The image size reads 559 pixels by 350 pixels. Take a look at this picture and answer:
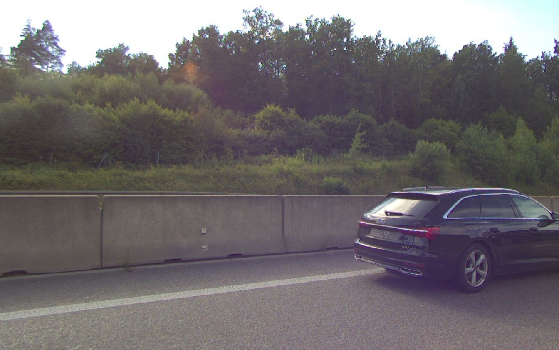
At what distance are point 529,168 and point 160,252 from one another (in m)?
54.3

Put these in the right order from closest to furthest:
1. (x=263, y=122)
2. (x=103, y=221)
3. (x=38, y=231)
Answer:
(x=38, y=231) → (x=103, y=221) → (x=263, y=122)

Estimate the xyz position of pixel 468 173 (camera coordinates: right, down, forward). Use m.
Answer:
(21.41, -0.13, 45.12)

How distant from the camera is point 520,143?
5118 centimetres

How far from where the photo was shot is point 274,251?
334 inches

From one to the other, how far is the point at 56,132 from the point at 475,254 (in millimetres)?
33031

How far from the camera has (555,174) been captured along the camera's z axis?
52884 millimetres

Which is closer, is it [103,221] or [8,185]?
[103,221]

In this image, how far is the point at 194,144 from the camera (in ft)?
127

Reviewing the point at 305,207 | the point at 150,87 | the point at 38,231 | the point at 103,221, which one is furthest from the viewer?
the point at 150,87

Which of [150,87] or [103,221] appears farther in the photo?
[150,87]

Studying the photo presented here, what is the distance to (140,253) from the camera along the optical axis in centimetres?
731

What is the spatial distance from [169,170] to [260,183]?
6.71 m

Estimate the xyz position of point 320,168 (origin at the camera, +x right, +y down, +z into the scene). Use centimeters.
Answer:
(376, -53, 3689)

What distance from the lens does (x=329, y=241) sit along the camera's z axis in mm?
9207

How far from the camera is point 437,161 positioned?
41.6 meters

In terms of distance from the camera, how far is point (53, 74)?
2026 inches

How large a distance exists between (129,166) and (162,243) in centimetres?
2764

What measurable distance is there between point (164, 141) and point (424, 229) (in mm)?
33457

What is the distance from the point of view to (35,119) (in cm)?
3139

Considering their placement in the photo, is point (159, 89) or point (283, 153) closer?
point (283, 153)

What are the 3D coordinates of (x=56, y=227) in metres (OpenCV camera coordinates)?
(-3.62, 0.83, 6.89)

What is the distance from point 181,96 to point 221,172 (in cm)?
3138
